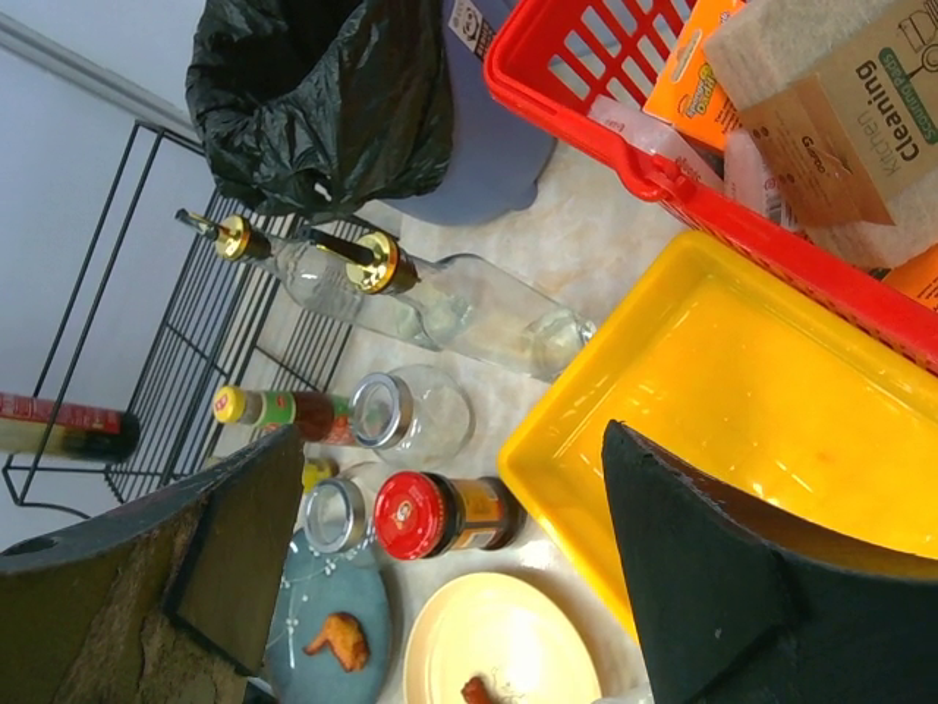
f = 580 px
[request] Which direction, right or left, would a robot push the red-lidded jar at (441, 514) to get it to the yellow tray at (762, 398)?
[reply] Right
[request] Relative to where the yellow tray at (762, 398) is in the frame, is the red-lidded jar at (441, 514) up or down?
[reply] Down
